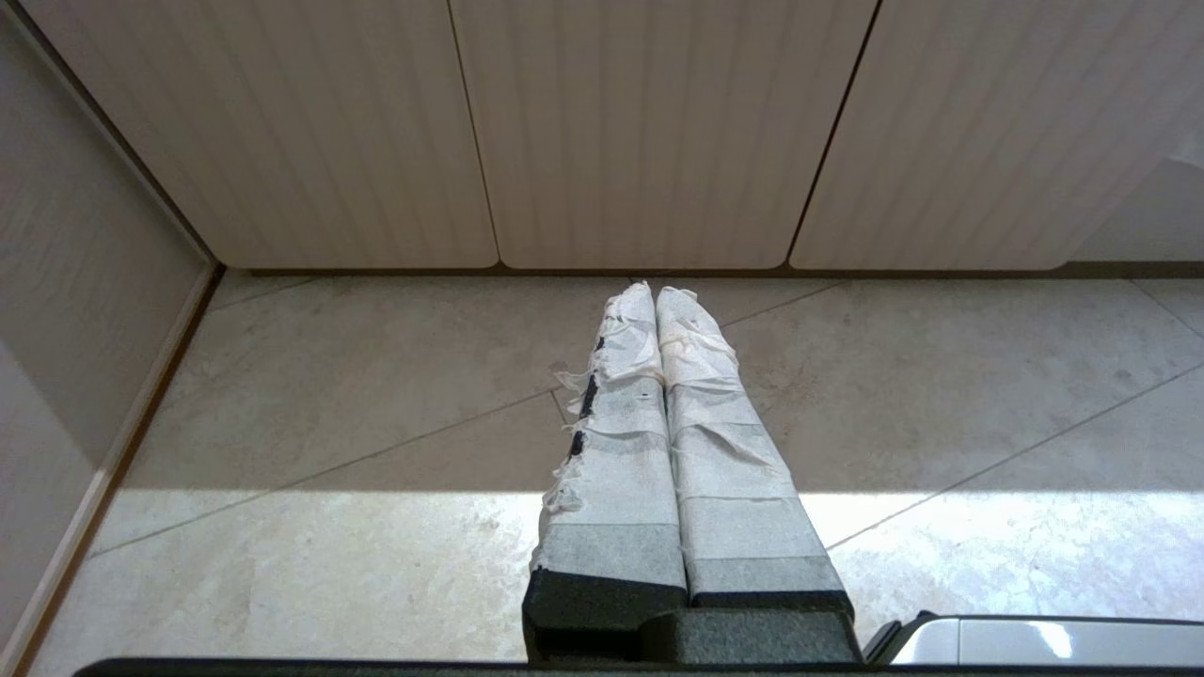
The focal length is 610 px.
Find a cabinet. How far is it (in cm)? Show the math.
Position in the image: (649, 141)
Endpoints: (476, 134), (828, 134)
Size in the image = 828 - 476 = 352 px
Actual size ≈ 42.5 cm
Depth = focal length · actual size / size in the image = 610 · 42.5 / 352 = 73.7 cm
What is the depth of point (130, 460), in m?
0.812
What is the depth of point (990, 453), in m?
0.815
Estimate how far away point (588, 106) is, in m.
0.704
